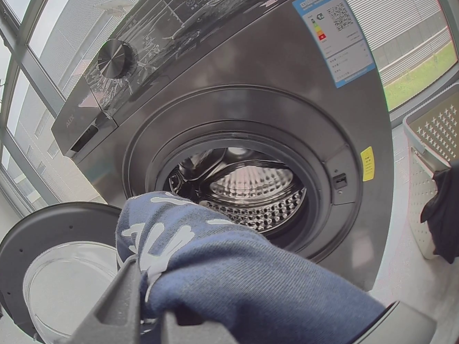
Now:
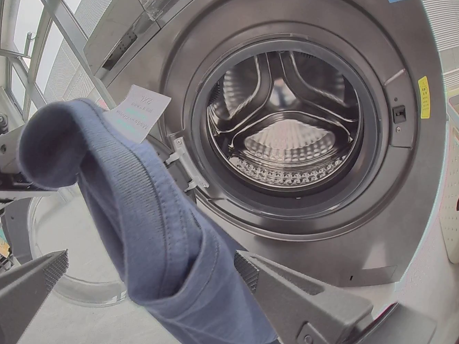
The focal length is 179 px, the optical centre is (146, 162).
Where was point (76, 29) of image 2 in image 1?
[42, 75]
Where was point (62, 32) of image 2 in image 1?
[29, 80]
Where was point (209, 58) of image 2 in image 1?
[163, 151]
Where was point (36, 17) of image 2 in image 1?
[5, 61]
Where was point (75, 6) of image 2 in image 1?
[40, 49]
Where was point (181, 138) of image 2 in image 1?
hidden
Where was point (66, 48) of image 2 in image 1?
[33, 93]
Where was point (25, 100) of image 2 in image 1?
out of view
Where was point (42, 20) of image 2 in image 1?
[10, 67]
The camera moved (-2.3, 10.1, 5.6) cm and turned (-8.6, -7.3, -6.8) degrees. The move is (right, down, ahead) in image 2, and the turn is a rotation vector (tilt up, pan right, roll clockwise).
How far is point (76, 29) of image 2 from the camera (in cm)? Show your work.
In image 1: (42, 75)
Lens distortion: too large to triangulate
Depth ≈ 124.4 cm
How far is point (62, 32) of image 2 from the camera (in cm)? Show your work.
In image 1: (29, 80)
Lens distortion: too large to triangulate
Depth ≈ 121.7 cm
